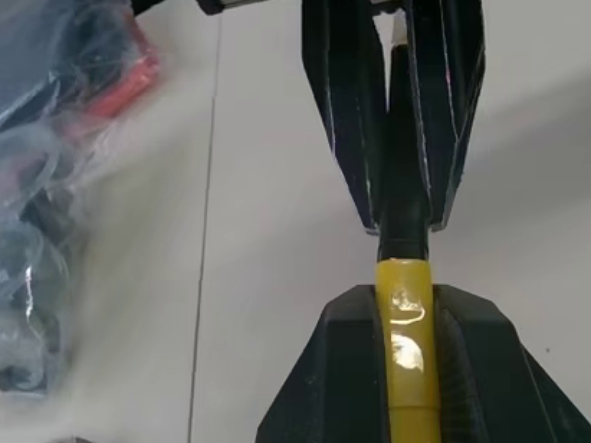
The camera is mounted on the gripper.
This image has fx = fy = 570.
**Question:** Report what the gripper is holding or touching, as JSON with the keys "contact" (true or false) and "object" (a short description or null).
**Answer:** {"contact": true, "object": "slim yellow and black rod-shaped object"}

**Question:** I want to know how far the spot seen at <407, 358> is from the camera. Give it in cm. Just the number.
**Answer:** 8.7

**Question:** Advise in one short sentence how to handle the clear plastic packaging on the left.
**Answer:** Grip it gently through to the contents, since the loose, crinkly plastic could slip or tear.

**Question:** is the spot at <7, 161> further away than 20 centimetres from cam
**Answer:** Yes.

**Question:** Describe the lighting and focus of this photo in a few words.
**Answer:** Soft, dim light; slightly blurry

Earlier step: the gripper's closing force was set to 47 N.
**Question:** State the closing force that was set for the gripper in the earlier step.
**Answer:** 47 N

